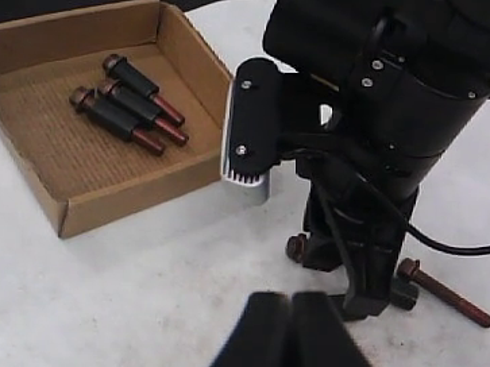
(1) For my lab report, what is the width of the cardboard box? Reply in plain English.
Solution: Close to 6.7 in.
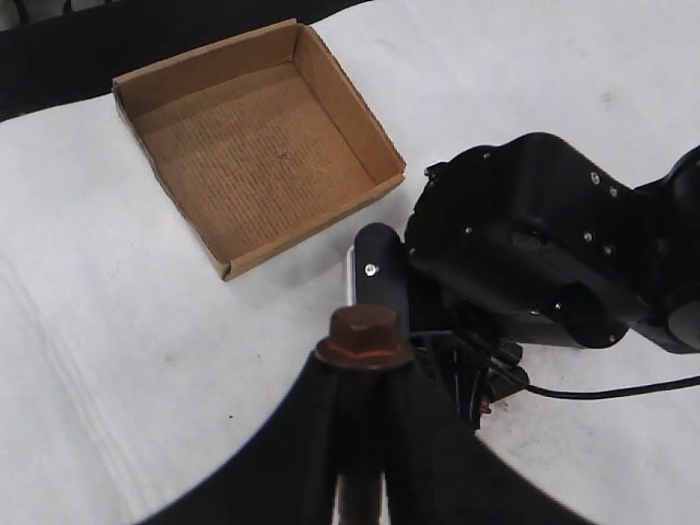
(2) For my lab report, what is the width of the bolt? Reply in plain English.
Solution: Close to 0.6 in.
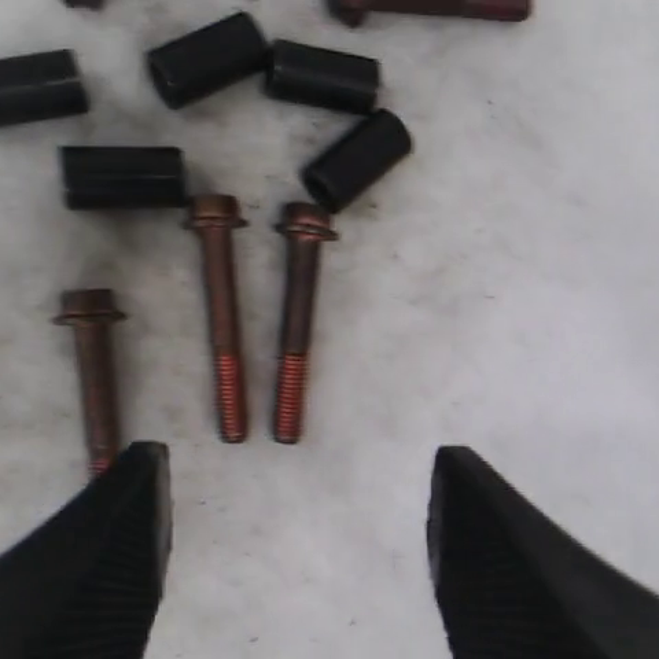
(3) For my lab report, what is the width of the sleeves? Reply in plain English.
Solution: Close to 0.7 in.
